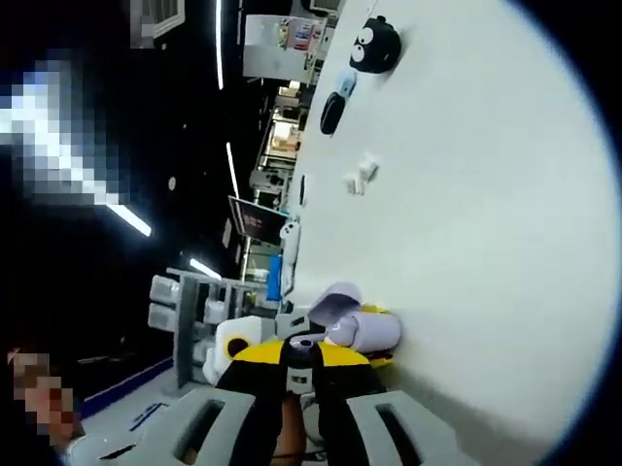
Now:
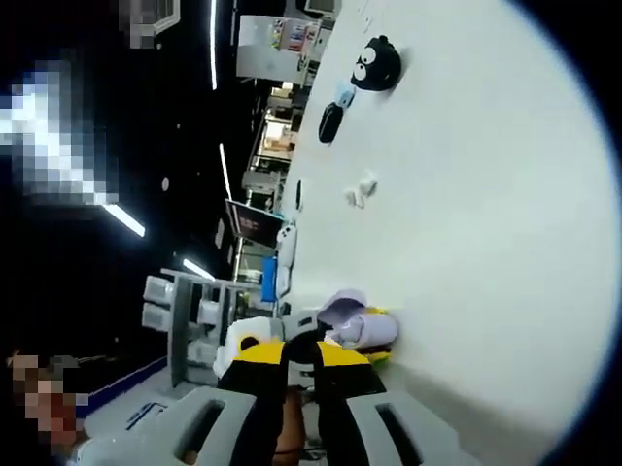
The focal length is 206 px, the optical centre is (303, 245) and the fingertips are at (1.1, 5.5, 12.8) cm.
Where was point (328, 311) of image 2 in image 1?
[319, 309]
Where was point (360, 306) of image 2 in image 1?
[354, 303]
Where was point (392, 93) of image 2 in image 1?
[391, 75]
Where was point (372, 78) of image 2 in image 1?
[371, 59]
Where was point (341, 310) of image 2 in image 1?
[333, 307]
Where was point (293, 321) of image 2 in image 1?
[285, 321]
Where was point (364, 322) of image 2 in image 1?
[358, 322]
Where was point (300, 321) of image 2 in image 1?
[293, 321]
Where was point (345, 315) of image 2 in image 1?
[337, 313]
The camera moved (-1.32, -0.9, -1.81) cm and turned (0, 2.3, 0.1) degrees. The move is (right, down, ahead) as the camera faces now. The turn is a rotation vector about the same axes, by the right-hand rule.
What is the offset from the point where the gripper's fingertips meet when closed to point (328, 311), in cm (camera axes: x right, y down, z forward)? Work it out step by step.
In image 1: (319, 309)
Lens distortion: too large to triangulate
Estimated depth ~ 14.6 cm
Right of the camera ~ 1.9 cm
Down from the camera ~ 4.9 cm
From the fingertips = (right, down, depth) - fingertips = (1.9, 4.9, 14.6) - (1.1, 5.5, 12.8) = (0.8, -0.6, 1.8) cm
Between the fingers? no
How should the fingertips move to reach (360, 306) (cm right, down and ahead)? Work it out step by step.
In image 1: (354, 303)
Lens distortion: small
Without the rotation = (354, 303) rotated by (0, -2.3, -0.1) degrees = (345, 302)
Disparity in x = 345 - 360 = -15 px
Pixels from centre = 345 - 303 = 42 px
Depth = (focal length * move right - pixels from centre * move ahead) / disparity = (206 * (-1.32) - 42 * (-1.81)) / (-15) = (-271.92 - (-76.02)) / (-15) = -195.9 / (-15) = 13.1 cm
Right of the camera ~ 3.8 cm
Down from the camera ~ 4.1 cm
From the fingertips = (right, down, depth) - fingertips = (3.8, 4.1, 13.1) - (1.1, 5.5, 12.8) = (2.7, -1.4, 0.3) cm
Between the fingers? maybe
